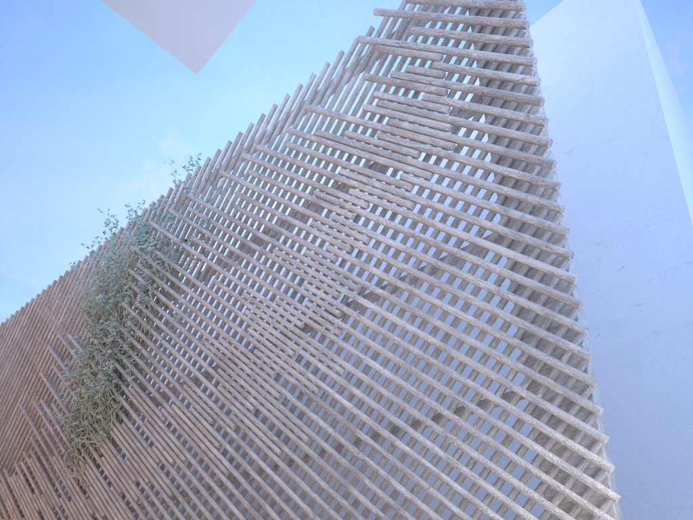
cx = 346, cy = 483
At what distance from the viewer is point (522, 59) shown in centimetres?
253

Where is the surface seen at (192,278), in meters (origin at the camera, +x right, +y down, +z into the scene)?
(-1.06, -1.41, 3.82)

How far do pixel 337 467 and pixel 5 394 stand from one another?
14.6ft

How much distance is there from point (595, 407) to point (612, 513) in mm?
396

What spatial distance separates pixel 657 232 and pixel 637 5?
1585 mm

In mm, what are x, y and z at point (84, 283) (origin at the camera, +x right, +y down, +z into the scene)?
(-2345, -1793, 4980)

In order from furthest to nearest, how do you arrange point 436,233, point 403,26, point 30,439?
1. point 30,439
2. point 403,26
3. point 436,233

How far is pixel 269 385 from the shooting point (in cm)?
318

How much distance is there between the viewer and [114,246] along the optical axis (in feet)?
14.7

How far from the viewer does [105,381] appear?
4.12 meters

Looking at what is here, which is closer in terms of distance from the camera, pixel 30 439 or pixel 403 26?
pixel 403 26

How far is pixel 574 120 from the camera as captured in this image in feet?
11.3

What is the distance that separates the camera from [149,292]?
4041 millimetres

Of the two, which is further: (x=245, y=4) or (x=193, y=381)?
(x=193, y=381)

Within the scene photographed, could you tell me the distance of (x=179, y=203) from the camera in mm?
4208

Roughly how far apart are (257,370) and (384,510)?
1.22m

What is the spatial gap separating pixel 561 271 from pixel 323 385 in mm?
1244

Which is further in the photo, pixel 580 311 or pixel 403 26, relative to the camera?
pixel 403 26

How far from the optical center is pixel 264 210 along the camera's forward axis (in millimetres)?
3485

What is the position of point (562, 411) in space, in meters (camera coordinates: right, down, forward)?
(0.83, -0.28, 2.15)

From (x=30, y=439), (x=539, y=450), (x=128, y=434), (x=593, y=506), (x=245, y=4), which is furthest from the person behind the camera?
(x=30, y=439)

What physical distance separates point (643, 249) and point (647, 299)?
0.30 metres

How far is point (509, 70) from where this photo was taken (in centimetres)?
267
